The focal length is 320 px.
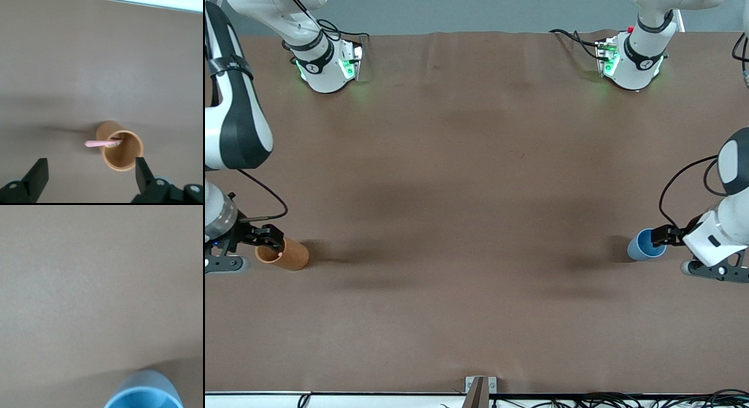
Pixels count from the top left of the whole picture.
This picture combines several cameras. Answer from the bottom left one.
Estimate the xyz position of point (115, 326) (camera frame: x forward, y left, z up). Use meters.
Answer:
(0.351, -0.016, -0.022)

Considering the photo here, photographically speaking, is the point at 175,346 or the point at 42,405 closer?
the point at 175,346

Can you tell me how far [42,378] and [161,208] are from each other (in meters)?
0.22

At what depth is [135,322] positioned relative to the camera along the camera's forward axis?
348 millimetres

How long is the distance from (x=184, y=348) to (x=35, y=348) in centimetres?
16.3

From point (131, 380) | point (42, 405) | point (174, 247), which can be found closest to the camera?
point (131, 380)

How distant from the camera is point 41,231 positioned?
14.08 inches

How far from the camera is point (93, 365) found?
35.8 centimetres

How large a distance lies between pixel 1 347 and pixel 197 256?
23.4 cm

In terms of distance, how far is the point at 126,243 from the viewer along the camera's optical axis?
34.4cm

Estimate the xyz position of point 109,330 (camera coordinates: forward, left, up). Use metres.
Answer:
(0.353, -0.010, -0.026)

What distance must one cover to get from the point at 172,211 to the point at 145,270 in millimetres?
66

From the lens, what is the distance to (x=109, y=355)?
35.5 centimetres

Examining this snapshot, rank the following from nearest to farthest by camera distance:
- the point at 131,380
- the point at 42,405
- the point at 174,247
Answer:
1. the point at 131,380
2. the point at 174,247
3. the point at 42,405

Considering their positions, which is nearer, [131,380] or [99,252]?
[131,380]

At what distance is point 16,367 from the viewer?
0.37m

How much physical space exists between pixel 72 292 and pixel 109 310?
0.143 ft

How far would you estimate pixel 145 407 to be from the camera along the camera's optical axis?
0.35m

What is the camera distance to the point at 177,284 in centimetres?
33.8

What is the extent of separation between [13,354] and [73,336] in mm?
69

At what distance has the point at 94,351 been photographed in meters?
0.36

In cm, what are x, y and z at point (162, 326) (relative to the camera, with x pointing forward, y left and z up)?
(34.3, -6.6, -2.1)

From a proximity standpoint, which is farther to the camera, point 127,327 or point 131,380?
point 127,327
